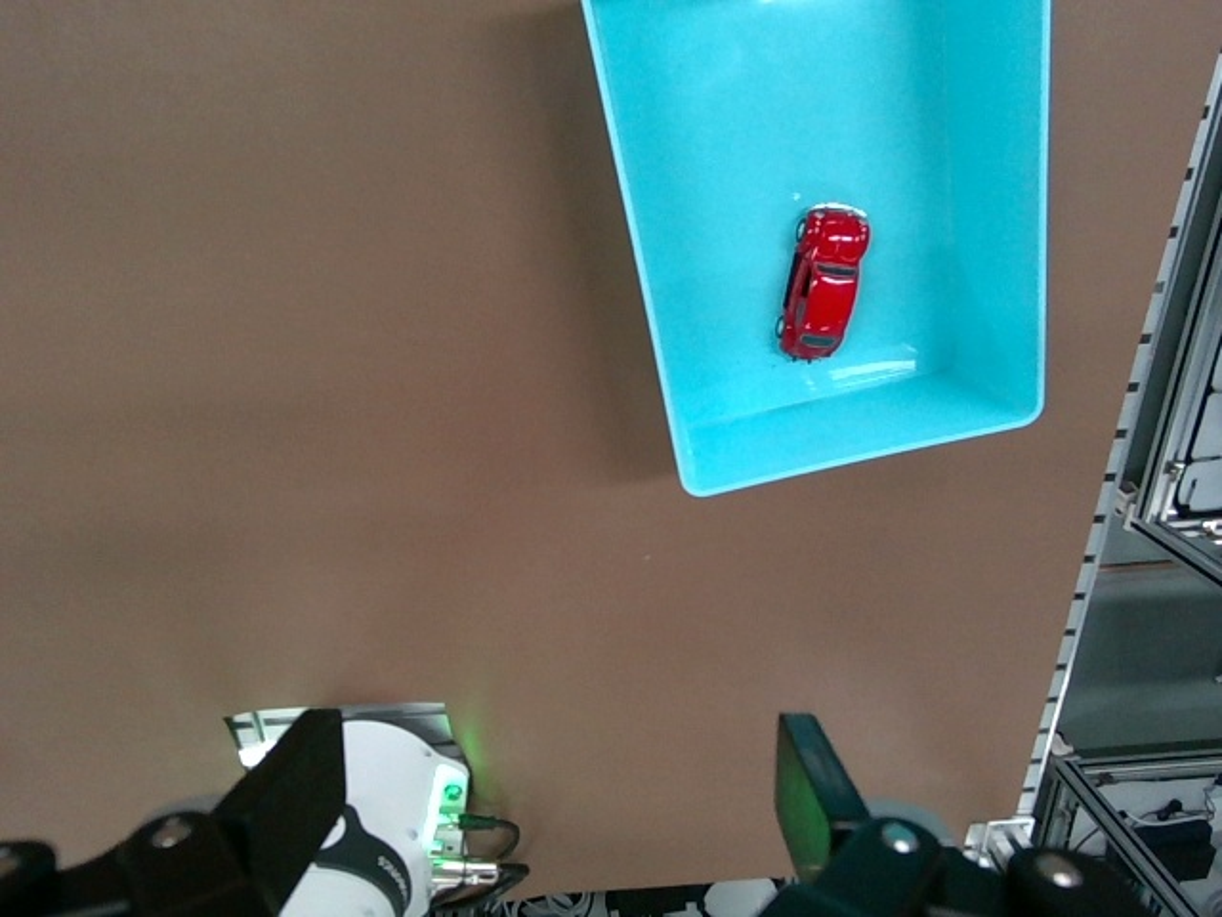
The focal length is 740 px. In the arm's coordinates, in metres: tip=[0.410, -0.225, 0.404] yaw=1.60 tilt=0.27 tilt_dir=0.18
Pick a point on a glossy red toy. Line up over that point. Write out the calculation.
Glossy red toy: at (833, 230)
Where the gripper would land: (571, 337)
Error right in the image ≈ 0.181 m
Error up in the image ≈ 0.076 m
Image right, in the arm's axes = (cos(yaw), sin(yaw)) = (cos(1.60), sin(1.60)) = (-0.029, 1.000)
Image up, in the arm's axes = (-sin(yaw), cos(yaw)) = (-1.000, -0.029)
Move = error right · image right + error up · image up = 0.181 · (-0.029, 1.000) + 0.076 · (-1.000, -0.029) = (-0.081, 0.179) m
Goal = tip + move = (0.410, -0.225) + (-0.081, 0.179) = (0.329, -0.046) m
Distance to move = √((-0.081)² + 0.179²) = 0.196 m
Lined up to begin with (within 0.02 m)? 0.196 ≥ 0.02, so no
